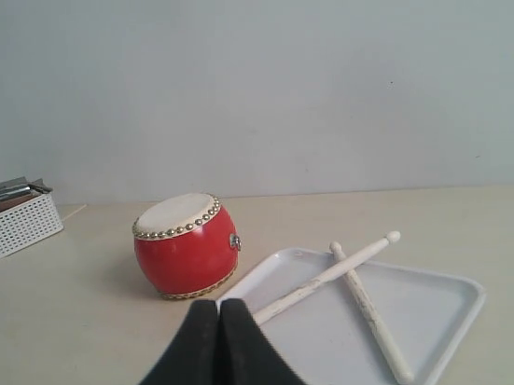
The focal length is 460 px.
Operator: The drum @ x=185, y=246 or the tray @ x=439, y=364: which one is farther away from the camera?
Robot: The drum, by depth.
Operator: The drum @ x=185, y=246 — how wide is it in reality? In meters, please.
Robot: It measures about 0.139 m.
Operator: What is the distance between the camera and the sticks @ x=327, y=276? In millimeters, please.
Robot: Depth: 522 mm.
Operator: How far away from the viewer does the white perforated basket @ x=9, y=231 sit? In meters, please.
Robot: Depth: 1.011 m.
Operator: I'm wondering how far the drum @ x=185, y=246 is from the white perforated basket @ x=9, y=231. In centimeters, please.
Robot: 59.6 cm
